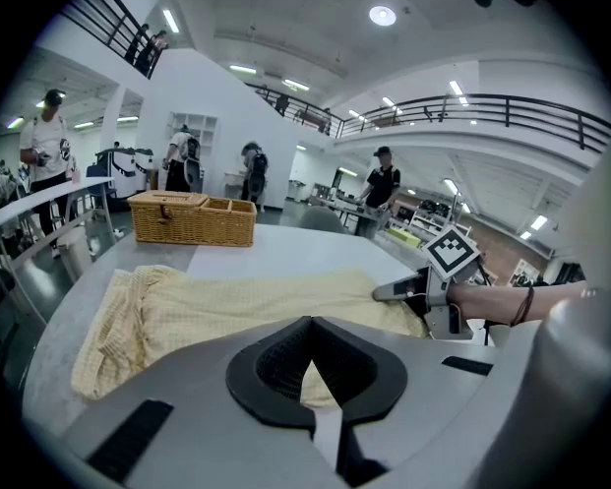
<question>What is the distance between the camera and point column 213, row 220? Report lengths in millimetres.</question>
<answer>305mm</answer>
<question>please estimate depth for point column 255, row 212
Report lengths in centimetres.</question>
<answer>35.8cm</answer>
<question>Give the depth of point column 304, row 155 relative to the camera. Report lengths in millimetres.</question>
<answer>5612mm</answer>
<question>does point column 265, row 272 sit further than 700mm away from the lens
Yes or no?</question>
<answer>no</answer>
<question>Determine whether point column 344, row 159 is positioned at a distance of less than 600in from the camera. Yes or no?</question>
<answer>yes</answer>
